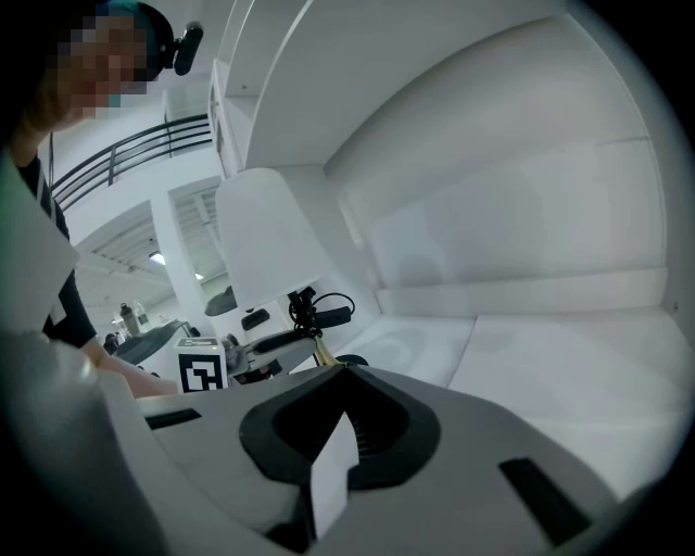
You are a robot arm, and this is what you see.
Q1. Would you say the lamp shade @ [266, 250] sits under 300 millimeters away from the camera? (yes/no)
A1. yes

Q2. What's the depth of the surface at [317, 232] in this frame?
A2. 409 millimeters

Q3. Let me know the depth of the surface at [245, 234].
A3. 174 millimeters

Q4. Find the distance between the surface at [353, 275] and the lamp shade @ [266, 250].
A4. 309 millimeters

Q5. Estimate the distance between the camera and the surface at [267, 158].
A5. 304 millimeters

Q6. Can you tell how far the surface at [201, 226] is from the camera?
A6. 2199 millimeters

